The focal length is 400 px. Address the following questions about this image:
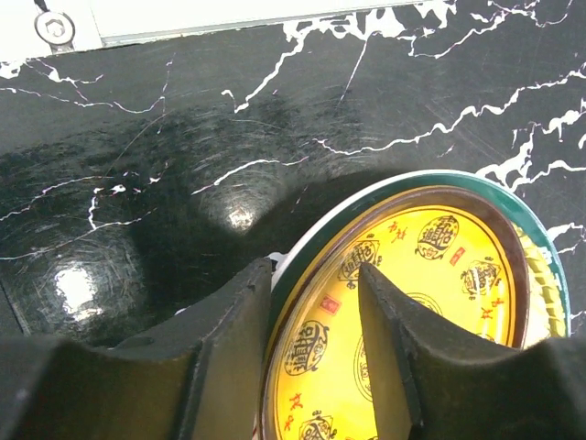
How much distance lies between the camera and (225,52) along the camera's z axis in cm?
16.6

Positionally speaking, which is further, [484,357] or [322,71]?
[322,71]

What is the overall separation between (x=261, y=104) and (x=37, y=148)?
0.281 feet

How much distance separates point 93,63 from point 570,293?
0.994ft

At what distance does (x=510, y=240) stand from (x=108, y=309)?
181 millimetres

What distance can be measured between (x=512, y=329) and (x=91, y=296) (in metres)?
0.20

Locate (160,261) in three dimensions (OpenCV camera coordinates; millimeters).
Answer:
(-53, 17, 164)

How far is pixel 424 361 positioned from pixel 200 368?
1.41 inches

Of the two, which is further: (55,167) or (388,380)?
(55,167)

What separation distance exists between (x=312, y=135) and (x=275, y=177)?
2.6cm

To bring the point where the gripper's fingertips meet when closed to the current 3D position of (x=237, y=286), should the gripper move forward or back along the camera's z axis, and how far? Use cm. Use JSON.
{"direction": "back", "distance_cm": 3.5}

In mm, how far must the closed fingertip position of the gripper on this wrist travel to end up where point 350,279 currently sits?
18

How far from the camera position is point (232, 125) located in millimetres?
169

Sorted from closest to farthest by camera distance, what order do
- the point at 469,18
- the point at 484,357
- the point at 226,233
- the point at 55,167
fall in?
the point at 484,357, the point at 55,167, the point at 226,233, the point at 469,18

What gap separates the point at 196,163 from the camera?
16.6cm

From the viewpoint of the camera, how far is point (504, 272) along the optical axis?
0.19 meters

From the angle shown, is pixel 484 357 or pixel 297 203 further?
pixel 297 203

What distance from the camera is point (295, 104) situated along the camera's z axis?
0.583 feet

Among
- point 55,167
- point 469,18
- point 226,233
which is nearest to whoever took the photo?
point 55,167

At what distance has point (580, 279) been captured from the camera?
25.8cm

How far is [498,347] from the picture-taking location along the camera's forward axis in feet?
0.23

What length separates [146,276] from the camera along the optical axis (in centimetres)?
16.3

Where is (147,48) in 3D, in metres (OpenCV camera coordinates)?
(-0.056, -0.066, 0.156)

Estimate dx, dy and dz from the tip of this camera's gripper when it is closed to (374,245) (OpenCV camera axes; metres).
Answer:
(0.026, -0.009, 0.010)

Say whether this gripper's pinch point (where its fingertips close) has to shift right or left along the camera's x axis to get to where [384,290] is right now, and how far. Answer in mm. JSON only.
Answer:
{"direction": "right", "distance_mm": 18}

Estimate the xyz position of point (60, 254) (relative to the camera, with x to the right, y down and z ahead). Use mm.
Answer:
(-86, 13, 152)

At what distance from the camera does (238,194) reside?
0.565 ft
